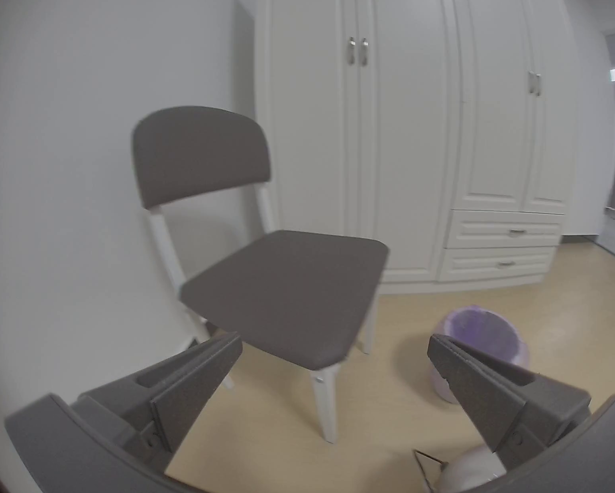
Can you tell how far point (264, 246) is from the camera (cm)?
Estimated at 55.7cm.
In this picture, how far from the camera is point (475, 117) (cm)?
Somewhere near 54.6cm.
Point (475, 117) is how far from point (264, 246) (cm)?
Around 90.6cm, point to point.
